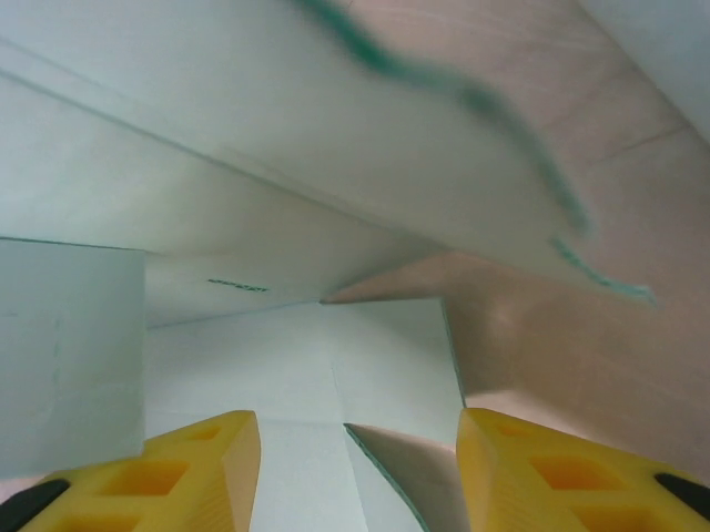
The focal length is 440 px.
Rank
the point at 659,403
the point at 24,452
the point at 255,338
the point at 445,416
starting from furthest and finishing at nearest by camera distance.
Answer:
the point at 255,338, the point at 445,416, the point at 659,403, the point at 24,452

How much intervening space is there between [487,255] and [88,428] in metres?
0.084

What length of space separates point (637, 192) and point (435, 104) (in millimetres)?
46

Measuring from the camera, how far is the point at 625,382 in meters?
0.088

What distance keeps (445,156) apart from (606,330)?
5.1cm

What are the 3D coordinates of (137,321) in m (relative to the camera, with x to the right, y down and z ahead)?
(-0.038, 0.010, 0.076)

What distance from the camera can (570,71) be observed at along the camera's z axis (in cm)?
8.4

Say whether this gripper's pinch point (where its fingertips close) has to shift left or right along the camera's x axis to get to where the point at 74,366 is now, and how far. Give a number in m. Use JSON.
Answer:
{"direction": "left", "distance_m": 0.045}

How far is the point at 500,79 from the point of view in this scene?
9.1 centimetres

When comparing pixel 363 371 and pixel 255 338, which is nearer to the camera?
pixel 363 371

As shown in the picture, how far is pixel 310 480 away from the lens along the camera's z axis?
148mm

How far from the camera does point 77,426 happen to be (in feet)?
0.219

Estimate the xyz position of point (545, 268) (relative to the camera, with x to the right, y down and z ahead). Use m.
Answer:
(0.042, 0.000, 0.093)

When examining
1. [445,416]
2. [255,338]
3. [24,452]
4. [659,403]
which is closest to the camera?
[24,452]

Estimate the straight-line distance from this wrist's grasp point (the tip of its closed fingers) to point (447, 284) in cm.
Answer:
4.0

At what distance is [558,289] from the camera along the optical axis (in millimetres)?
92

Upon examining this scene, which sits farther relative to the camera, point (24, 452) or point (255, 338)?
point (255, 338)

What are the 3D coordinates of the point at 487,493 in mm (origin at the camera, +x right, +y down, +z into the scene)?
(23, 39, 74)

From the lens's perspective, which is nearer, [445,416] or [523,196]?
[523,196]

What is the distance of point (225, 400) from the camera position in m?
0.166

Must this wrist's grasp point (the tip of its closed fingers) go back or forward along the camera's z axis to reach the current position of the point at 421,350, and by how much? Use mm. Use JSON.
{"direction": "forward", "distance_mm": 21}

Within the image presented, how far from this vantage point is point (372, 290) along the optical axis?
0.119 m

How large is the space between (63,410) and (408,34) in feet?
0.333

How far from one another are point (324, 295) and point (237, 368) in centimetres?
5.4

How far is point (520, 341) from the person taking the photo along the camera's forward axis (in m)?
0.099

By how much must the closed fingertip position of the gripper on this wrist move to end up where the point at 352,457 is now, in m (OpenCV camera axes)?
(-0.001, 0.024, 0.042)

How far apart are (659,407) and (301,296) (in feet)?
0.296
